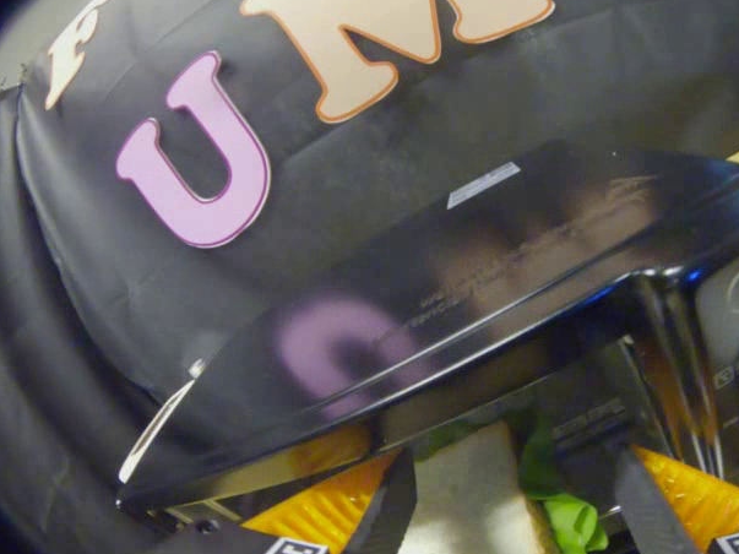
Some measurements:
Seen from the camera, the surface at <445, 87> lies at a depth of 0.472 m.
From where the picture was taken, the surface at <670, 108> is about 0.394 m away.
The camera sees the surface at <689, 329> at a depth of 0.062 m.
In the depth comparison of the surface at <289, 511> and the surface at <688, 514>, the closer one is the surface at <688, 514>.
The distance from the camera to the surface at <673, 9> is 0.320 m.
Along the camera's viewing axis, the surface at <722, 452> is 0.077 m out.
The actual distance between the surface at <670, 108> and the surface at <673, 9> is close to 0.191 m.
